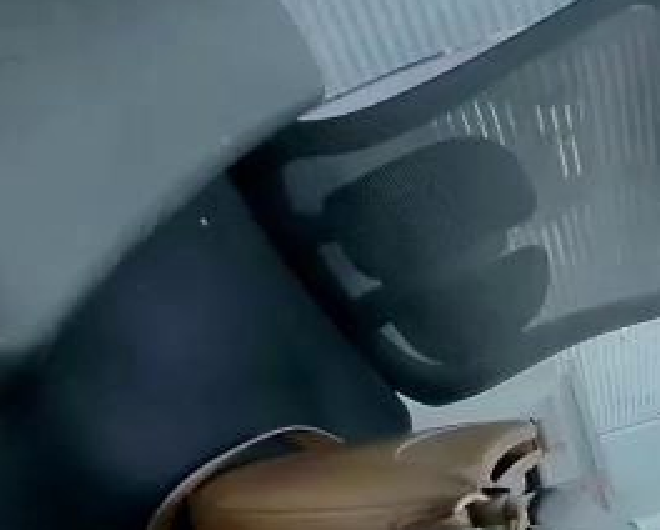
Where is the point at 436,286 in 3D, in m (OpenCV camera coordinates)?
(0.131, 0.025, 0.475)

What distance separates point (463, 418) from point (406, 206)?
621 millimetres

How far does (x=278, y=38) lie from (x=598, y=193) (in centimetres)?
41.5

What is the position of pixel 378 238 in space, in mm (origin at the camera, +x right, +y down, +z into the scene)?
(54, -31, 450)

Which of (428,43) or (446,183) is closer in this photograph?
(446,183)

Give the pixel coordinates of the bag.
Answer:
(318, 513)

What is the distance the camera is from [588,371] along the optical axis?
736 millimetres

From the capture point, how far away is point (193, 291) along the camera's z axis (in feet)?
1.114

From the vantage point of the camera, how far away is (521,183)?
1.317 ft

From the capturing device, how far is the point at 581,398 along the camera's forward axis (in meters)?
0.630

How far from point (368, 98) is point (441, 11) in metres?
0.161

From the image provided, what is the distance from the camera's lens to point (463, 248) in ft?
1.452

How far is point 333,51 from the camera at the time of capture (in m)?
0.565

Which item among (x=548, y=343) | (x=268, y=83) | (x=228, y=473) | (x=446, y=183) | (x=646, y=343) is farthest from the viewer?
(x=646, y=343)

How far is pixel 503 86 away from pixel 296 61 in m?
0.247

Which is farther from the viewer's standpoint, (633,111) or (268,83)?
(633,111)

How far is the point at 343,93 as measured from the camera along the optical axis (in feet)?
1.958

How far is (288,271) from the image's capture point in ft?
1.613
